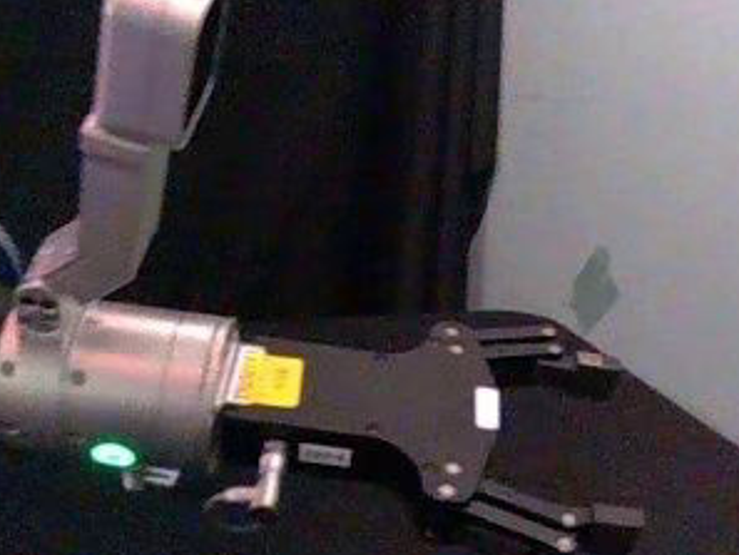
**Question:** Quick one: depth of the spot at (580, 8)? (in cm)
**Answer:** 81.1 cm

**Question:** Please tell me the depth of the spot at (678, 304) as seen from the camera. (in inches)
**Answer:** 27.5 in

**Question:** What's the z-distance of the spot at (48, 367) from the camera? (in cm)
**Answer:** 32.9 cm

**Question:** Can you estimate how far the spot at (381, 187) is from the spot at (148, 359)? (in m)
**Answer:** 0.676 m

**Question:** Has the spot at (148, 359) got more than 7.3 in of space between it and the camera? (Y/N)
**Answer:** Y

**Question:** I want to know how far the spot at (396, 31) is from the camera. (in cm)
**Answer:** 95.9 cm

